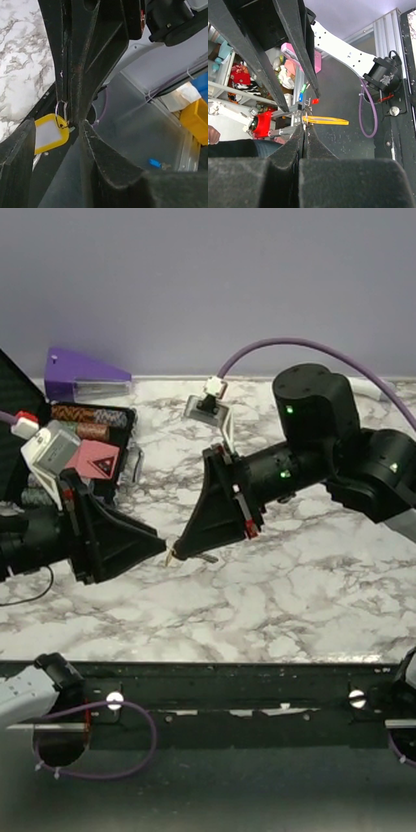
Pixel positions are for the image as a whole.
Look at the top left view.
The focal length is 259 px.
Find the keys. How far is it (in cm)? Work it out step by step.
Location: (49, 134)
Edges: (43, 116), (54, 147)
Apparent size = √((54 − 43)² + (147 − 116)²) = 33 px
Physical size ≈ 2.2 cm
Distance = focal length × physical size ÷ apparent size = 259 × 2.2 ÷ 33 = 17.3 cm
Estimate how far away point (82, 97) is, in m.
0.168
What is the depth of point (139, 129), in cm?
86.8
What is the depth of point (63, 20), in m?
0.157
